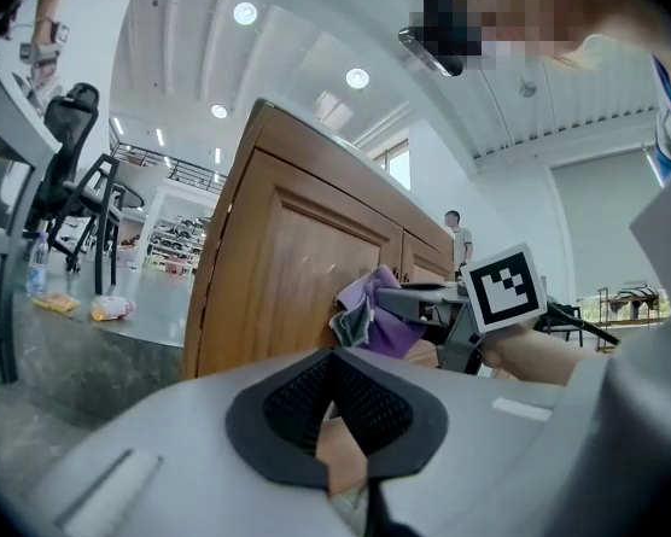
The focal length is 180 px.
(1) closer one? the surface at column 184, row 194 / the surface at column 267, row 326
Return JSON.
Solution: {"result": "surface at column 267, row 326"}
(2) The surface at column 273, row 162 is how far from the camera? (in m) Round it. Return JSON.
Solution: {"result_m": 0.2}
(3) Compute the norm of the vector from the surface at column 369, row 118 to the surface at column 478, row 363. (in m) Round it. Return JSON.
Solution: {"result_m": 6.3}
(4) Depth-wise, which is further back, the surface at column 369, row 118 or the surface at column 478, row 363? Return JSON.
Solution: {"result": "surface at column 369, row 118"}
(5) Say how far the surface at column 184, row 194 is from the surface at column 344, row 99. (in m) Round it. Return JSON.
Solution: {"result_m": 5.7}
